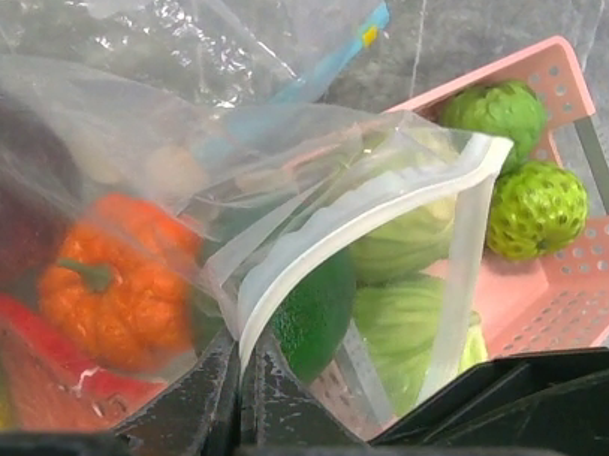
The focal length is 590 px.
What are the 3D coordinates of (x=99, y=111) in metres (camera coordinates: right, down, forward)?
(-0.108, -0.061, 0.306)

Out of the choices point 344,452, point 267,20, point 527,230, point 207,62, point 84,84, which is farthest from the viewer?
point 527,230

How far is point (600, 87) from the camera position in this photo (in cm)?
64.0

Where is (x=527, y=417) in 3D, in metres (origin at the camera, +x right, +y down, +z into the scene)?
(0.055, 0.047, 0.144)

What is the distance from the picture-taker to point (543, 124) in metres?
0.438

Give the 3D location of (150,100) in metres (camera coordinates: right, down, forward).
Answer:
(-0.087, -0.071, 0.330)

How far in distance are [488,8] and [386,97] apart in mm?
169

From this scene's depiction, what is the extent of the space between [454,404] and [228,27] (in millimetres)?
280

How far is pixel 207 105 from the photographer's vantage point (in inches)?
13.96

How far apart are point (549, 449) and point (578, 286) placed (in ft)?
1.308

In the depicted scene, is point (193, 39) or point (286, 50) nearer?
point (193, 39)

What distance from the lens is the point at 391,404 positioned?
0.301 m

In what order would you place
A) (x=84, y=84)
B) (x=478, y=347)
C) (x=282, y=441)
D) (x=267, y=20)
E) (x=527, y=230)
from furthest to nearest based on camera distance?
(x=527, y=230) → (x=267, y=20) → (x=478, y=347) → (x=84, y=84) → (x=282, y=441)

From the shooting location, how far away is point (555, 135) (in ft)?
1.605

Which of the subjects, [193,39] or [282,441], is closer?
[282,441]

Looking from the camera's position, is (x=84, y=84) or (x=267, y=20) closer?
(x=84, y=84)

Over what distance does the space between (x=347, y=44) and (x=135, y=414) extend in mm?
372

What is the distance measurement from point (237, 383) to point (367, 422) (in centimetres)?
20.9

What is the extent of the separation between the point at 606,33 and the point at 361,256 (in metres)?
0.509

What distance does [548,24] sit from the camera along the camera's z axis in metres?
0.596

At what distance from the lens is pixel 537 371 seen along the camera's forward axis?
177 millimetres

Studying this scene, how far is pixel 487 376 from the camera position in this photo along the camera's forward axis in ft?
0.645

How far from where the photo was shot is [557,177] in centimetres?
43.8
